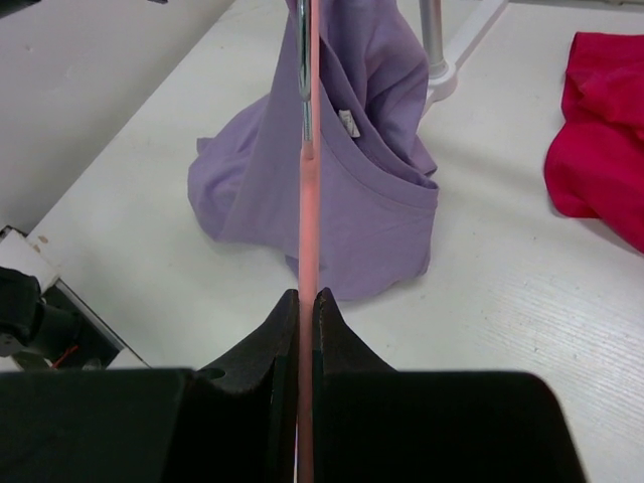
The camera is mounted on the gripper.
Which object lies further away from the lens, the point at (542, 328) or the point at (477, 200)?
The point at (477, 200), it's more distant.

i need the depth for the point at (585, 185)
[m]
It's 0.396 m away.

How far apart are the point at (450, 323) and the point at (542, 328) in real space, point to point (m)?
~0.084 m

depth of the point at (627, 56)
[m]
0.463 m from the camera.

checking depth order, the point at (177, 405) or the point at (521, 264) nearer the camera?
Pretty sure it's the point at (177, 405).

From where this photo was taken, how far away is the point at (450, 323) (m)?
Around 0.401 m.

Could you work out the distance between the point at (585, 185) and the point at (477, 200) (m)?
Best guess: 0.104 m.

